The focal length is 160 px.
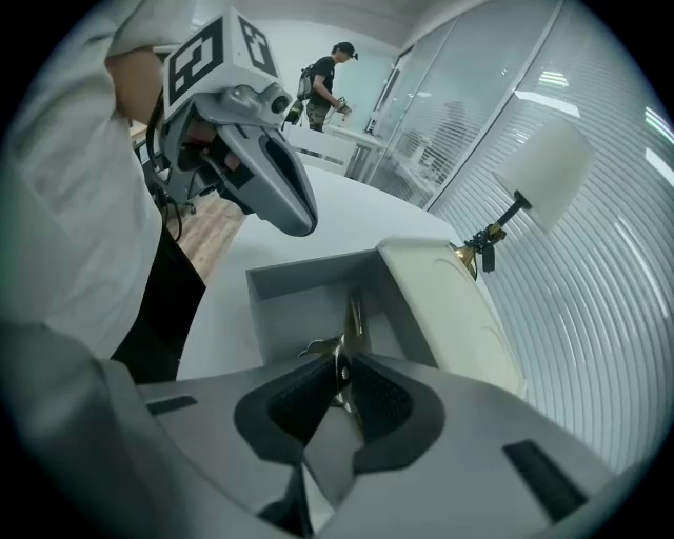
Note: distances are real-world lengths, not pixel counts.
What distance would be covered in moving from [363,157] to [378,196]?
1.750 m

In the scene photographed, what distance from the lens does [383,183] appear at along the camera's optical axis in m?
1.313

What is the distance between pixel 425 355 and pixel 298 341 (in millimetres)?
122

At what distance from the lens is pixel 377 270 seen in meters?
0.180

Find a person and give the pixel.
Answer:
(321, 88)

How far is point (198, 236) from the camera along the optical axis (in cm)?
110.5

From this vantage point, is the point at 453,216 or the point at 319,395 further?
the point at 453,216

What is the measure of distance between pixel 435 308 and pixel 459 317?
0.124 feet

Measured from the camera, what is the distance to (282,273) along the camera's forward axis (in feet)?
0.447

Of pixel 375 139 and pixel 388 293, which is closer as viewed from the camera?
pixel 388 293

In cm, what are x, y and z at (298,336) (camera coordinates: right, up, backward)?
(-4.1, -6.5, -15.3)

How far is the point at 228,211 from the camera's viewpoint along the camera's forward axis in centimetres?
133.2

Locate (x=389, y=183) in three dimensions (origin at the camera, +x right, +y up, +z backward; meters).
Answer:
(0.427, 0.749, -1.209)

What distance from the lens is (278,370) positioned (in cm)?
7.2

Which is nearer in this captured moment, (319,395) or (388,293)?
(319,395)

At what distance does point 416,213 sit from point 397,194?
0.721m

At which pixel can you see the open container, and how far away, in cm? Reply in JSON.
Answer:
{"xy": [280, 299], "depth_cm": 16.8}

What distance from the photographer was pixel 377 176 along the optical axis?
1.495m

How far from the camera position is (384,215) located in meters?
0.376
